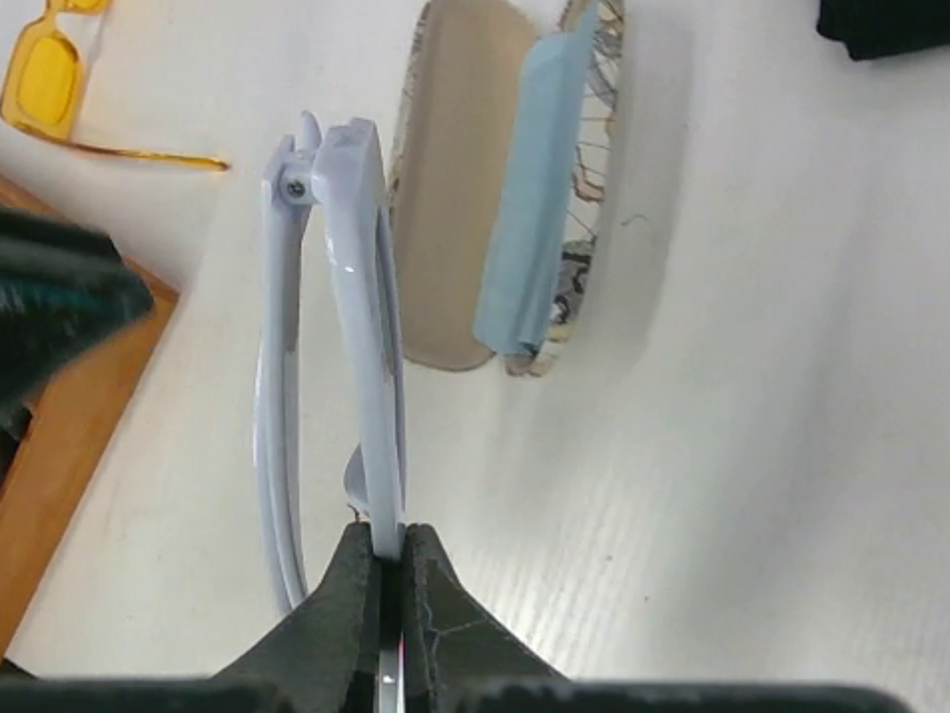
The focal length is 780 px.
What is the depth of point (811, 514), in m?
0.27
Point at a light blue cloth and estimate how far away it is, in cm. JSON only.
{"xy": [521, 258], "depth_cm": 32.5}
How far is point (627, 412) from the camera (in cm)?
30.8
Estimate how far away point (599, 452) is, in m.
0.31
